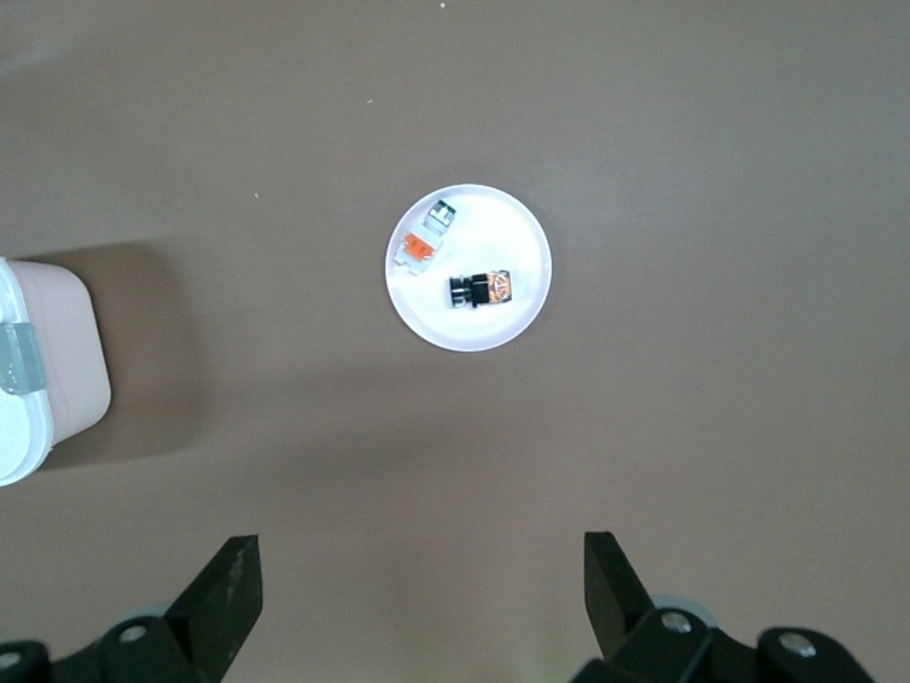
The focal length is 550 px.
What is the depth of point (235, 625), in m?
0.134
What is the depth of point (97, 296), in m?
0.651
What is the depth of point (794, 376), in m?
0.628
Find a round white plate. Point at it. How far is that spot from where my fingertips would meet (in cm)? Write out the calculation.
Where the fingertips would meet: pixel (422, 544), depth ≈ 16.4 cm
Round white plate: pixel (494, 234), depth ≈ 61.9 cm
Forward = object depth - fingertip depth = 61.9 - 16.4 = 45.5 cm
Right of the fingertips ≈ 5.1 cm
Down from the fingertips ≈ -18.3 cm
Distance = √(forward² + right² + down²) = √(45.5² + 5.1² + (-18.3)²) = 49.3 cm
